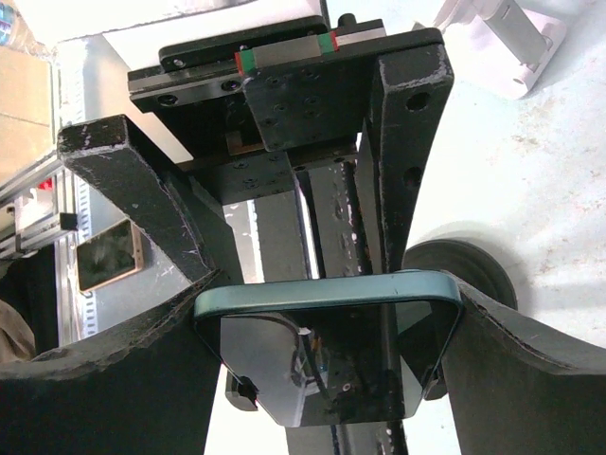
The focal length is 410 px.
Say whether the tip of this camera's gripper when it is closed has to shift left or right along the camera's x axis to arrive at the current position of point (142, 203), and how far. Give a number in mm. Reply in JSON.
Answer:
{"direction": "left", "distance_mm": 61}

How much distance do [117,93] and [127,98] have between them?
0.03 meters

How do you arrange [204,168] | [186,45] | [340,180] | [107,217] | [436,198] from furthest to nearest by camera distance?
[107,217] > [340,180] > [436,198] > [204,168] > [186,45]

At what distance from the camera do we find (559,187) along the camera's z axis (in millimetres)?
293

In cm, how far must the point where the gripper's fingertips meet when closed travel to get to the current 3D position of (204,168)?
6.7

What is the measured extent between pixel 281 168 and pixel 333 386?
0.09 m

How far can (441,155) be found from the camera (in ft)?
1.14

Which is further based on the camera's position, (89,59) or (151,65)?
(89,59)

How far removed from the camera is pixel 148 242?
582 millimetres

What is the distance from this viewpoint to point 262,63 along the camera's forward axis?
11.6 centimetres

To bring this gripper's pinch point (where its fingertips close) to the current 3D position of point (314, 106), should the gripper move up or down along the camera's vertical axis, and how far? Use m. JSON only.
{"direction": "up", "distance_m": 0.058}

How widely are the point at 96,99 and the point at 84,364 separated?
74.3 centimetres

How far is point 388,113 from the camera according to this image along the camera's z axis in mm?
119

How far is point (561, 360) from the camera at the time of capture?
0.211ft

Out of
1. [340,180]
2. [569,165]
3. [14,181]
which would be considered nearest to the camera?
[569,165]

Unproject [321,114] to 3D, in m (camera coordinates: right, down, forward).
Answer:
(0.007, -0.039, 0.139)

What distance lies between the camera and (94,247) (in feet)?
2.10

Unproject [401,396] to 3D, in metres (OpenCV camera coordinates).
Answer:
(0.038, 0.066, 0.156)

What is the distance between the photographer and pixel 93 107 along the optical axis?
0.70 metres

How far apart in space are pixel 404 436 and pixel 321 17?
35.1 centimetres

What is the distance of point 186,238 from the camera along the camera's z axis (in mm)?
149

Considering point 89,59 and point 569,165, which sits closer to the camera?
point 569,165

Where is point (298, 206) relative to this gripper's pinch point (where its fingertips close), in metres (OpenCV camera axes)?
(-0.014, -0.041, 0.284)

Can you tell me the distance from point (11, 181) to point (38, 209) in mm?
97

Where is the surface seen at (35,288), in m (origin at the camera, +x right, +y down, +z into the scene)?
(-0.538, 0.123, 0.856)

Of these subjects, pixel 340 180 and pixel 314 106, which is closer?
pixel 314 106

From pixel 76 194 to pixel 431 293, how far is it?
0.74m
